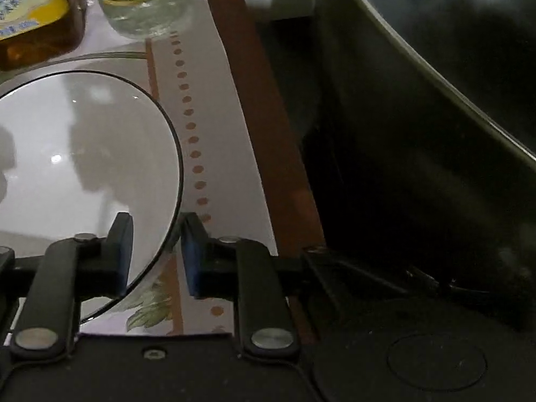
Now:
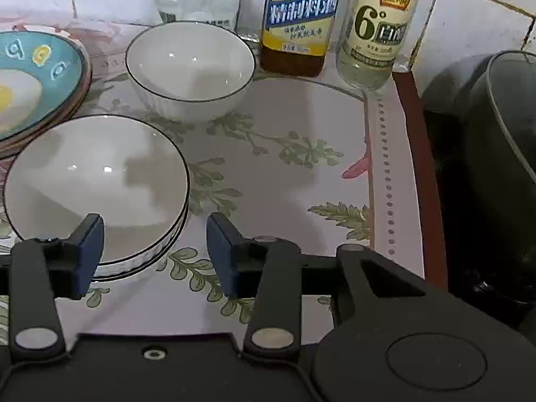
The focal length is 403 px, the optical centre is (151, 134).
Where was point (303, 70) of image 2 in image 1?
[53, 49]
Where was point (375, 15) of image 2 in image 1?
out of view
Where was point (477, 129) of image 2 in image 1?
[341, 37]
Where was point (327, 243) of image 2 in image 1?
hidden
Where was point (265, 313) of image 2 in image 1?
on the gripper
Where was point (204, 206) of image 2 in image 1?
out of view
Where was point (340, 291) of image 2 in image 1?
on the gripper
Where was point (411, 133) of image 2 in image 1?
[241, 78]
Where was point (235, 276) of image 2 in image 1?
on the gripper
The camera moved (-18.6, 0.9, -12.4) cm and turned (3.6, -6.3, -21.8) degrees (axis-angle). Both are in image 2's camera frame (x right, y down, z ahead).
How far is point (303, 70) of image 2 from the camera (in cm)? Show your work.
Match in image 1: (53, 49)
Lens distortion: too large to triangulate
Estimated depth ≈ 41.7 cm
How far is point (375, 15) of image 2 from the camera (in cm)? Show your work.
Match in image 1: out of view, so can't triangulate
Estimated depth ≈ 33.7 cm
